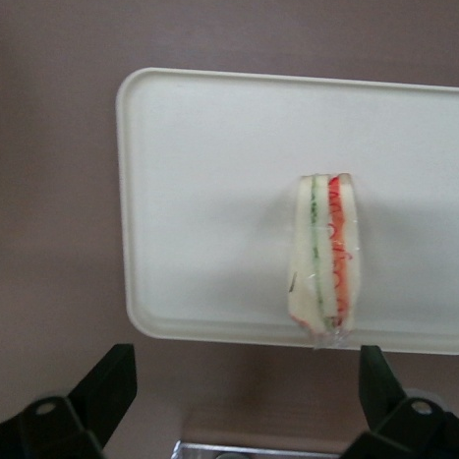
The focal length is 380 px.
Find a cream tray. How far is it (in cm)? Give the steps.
Location: (206, 175)
Endpoints: (313, 346), (329, 80)
Size in pixels = sqrt((329 - 313)**2 + (346 - 80)**2) = 266 px
True size ~ 26.7 cm
Depth = focal length * true size / size in pixels = 380 * 26.7 / 266 = 38.1 cm
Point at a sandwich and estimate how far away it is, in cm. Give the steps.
Location: (324, 266)
Endpoints: (290, 260), (360, 260)
Size in pixels = 360 - 290 = 70 px
True size ~ 6.0 cm
Depth = focal length * true size / size in pixels = 380 * 6.0 / 70 = 32.6 cm
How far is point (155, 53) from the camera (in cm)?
33.6
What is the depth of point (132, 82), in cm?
33.8
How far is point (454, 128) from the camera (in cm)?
34.8
